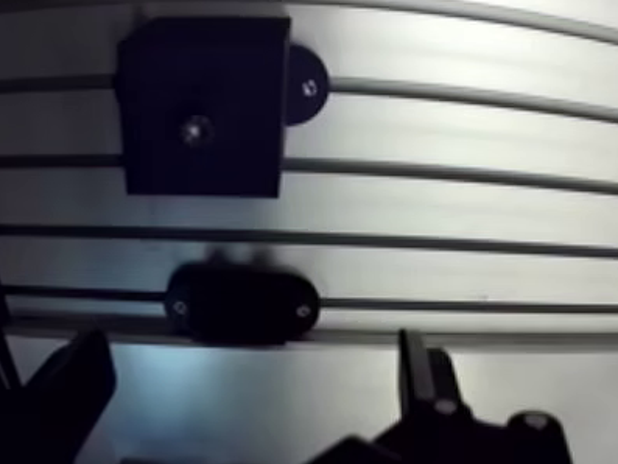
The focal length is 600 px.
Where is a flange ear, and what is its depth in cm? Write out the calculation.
Pixel: (309, 78)
Edge pixels: (305, 122), (311, 50)
Size in pixels = √((311 − 305)² + (122 − 50)²) = 72 px
True size ≈ 3.9 cm
Distance = focal length × true size / size in pixels = 600 × 3.9 / 72 = 32.5 cm
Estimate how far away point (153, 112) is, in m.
0.248
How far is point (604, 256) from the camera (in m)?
0.400
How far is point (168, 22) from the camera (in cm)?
27.4
